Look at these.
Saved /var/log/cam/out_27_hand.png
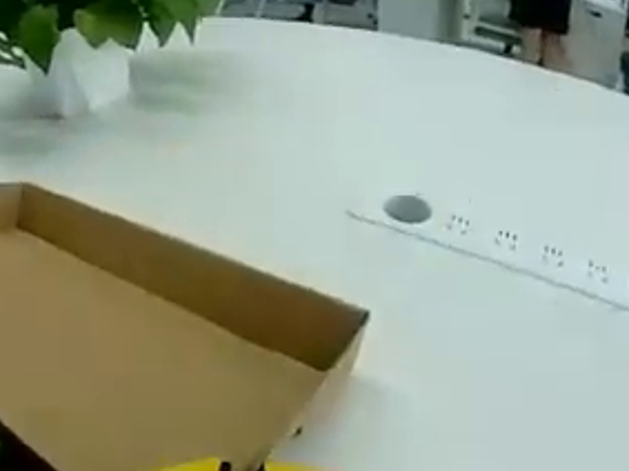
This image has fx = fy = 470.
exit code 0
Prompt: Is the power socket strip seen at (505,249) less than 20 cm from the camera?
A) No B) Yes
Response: A

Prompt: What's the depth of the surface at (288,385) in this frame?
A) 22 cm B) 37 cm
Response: A

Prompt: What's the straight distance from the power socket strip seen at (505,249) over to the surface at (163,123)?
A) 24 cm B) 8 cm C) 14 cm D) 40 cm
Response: D

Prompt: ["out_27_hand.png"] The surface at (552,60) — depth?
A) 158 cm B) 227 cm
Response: B

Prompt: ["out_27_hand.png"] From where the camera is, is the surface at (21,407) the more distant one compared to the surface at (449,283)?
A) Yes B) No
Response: B

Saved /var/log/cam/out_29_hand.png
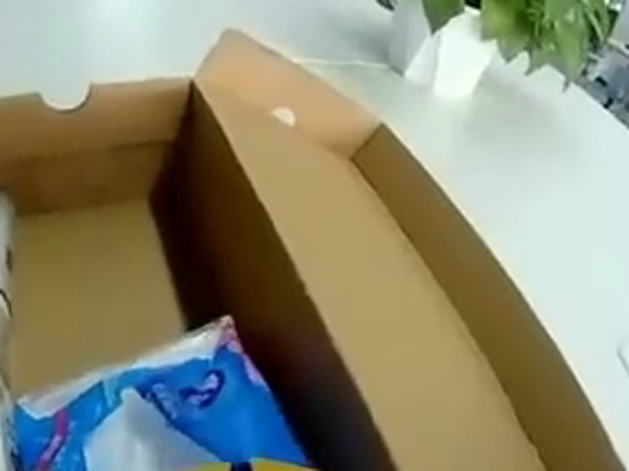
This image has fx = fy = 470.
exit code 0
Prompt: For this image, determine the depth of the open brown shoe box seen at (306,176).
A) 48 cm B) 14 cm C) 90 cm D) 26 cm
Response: D

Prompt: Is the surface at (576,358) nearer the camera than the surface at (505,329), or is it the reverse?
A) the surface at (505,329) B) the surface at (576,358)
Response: A

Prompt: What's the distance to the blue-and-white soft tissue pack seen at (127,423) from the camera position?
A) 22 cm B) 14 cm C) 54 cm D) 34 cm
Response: B

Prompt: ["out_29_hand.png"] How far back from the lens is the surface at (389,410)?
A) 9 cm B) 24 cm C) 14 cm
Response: C

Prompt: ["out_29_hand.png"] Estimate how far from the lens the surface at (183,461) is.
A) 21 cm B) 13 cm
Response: B

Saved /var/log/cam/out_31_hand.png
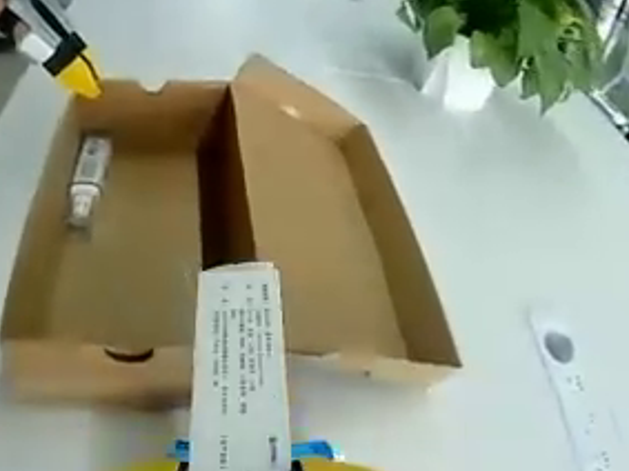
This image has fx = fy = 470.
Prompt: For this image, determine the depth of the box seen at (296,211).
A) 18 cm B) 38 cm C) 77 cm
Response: B

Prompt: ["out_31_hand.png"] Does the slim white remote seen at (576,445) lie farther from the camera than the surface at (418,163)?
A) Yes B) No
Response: B

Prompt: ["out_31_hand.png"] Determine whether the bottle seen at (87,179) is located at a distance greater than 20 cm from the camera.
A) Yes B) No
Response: A

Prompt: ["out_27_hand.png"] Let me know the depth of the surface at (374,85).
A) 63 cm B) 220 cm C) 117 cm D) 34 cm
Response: A

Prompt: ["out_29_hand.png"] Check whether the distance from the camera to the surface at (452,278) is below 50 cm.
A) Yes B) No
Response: A

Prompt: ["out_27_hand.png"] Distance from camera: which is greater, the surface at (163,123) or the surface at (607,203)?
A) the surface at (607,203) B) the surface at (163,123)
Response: B

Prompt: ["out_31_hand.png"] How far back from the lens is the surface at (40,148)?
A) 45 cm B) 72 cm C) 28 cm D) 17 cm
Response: A

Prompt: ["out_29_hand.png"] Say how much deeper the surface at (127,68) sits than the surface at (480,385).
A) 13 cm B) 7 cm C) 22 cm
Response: C

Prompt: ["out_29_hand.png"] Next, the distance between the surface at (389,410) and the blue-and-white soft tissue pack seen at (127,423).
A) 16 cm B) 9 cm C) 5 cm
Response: B

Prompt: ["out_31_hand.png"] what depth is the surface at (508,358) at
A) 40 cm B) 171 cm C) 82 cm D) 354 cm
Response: A

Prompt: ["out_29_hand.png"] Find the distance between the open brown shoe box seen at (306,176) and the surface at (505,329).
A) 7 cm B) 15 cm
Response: B

